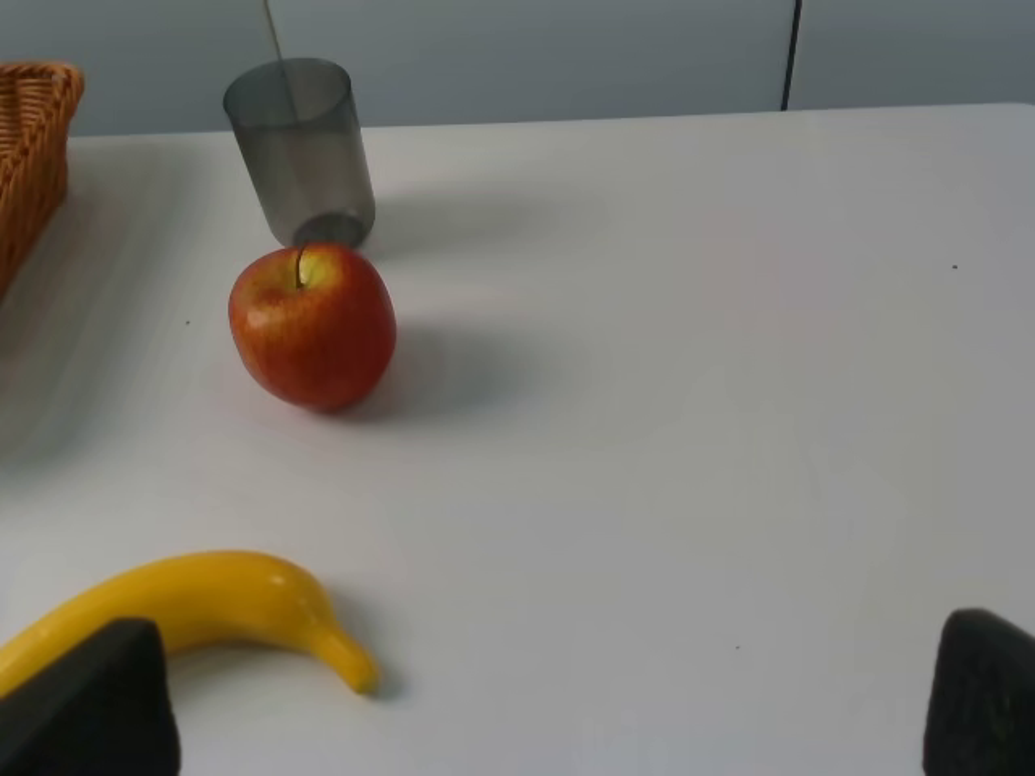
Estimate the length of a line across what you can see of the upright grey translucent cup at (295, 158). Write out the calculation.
True size ~ 6.4 cm
Edges: (248, 168), (362, 144)
Apparent size = sqrt((362 - 248)**2 + (168 - 144)**2) = 116 px
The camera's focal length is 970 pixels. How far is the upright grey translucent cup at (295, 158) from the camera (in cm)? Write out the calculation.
Depth = focal length * true size / apparent size = 970 * 6.4 / 116 = 53.5 cm
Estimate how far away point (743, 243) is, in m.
0.560
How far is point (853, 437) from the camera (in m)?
0.459
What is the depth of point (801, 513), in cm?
43.2
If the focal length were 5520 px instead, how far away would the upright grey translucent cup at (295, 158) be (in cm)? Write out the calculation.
Depth = focal length * true size / apparent size = 5520 * 6.4 / 116 = 304.6 cm
